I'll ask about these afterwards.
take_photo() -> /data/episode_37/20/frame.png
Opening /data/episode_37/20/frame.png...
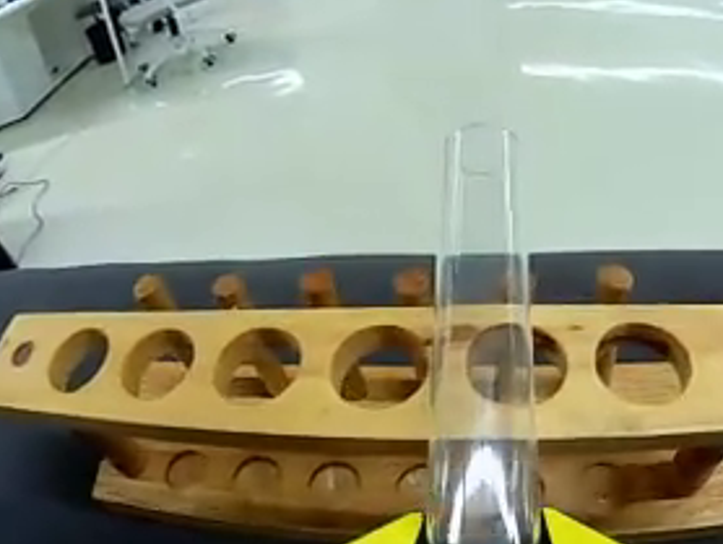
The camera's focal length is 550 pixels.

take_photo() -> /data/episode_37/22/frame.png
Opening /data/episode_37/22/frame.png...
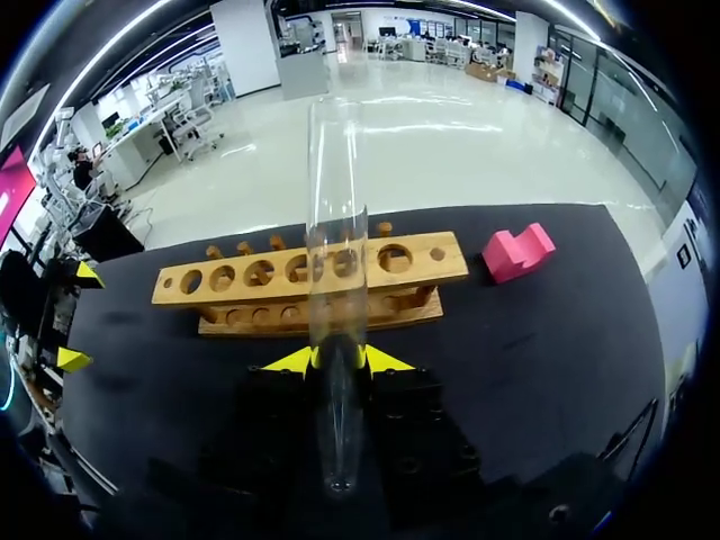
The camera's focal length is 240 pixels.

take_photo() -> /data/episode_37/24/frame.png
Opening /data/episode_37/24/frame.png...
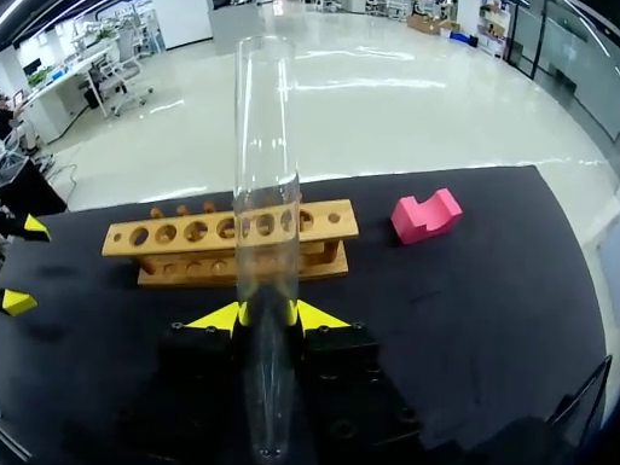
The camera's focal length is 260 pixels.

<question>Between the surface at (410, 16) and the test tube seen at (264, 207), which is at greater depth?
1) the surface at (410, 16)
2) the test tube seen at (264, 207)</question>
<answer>1</answer>
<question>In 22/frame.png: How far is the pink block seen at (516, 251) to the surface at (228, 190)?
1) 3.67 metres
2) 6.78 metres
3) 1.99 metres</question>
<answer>3</answer>
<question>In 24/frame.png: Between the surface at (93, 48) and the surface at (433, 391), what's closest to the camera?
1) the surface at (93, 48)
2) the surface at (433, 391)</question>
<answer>2</answer>
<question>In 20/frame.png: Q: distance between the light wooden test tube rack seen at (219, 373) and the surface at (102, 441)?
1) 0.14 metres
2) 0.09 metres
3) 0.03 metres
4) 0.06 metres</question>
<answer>2</answer>
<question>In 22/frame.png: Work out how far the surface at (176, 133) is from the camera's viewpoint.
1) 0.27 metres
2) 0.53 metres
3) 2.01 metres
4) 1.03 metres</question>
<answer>3</answer>
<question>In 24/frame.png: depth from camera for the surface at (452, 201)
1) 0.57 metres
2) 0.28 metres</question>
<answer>2</answer>
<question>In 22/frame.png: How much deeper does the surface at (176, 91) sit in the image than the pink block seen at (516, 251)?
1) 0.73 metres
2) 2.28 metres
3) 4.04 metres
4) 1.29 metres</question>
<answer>2</answer>
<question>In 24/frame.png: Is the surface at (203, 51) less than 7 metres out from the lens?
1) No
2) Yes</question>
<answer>2</answer>
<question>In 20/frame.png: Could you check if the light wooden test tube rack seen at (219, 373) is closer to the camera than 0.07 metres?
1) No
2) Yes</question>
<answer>1</answer>
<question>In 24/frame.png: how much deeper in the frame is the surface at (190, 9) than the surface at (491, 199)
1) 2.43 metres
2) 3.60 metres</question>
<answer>1</answer>
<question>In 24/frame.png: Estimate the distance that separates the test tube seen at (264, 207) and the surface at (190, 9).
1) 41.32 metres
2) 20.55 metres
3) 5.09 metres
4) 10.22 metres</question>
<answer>3</answer>
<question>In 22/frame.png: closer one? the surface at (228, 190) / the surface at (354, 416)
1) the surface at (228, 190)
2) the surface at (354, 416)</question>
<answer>2</answer>
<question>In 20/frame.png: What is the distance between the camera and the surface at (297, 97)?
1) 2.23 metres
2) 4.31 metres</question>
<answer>1</answer>
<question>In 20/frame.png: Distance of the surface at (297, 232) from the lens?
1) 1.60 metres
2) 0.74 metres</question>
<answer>1</answer>
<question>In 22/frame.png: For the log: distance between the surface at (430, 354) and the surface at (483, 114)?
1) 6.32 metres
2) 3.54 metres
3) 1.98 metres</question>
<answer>2</answer>
